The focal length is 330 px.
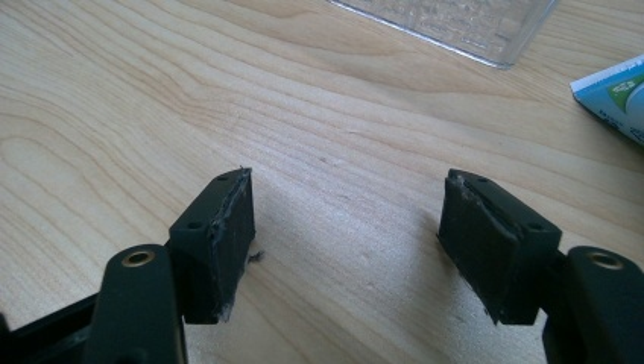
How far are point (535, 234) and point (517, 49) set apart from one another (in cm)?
10.7

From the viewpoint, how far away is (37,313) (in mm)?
94

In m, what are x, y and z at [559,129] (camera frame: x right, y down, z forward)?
(0.093, -0.021, 0.127)

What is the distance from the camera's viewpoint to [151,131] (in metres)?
0.126

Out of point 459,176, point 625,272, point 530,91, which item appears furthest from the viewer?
point 530,91

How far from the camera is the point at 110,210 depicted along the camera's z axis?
0.110 m

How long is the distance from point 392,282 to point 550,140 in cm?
8.4

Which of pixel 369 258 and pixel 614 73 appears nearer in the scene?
pixel 369 258

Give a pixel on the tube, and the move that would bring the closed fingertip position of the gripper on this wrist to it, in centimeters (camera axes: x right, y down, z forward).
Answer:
(618, 97), offset (9.7, -3.9, 0.4)

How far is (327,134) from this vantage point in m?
0.125

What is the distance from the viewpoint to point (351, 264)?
0.332ft

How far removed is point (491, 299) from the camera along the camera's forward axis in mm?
71

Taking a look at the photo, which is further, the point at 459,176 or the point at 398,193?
the point at 398,193

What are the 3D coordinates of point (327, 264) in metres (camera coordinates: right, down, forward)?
(0.002, 0.025, 0.101)

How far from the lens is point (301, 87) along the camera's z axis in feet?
0.449

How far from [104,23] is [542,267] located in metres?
0.199

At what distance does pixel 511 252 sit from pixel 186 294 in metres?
0.065

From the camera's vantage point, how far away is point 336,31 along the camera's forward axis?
0.154 meters
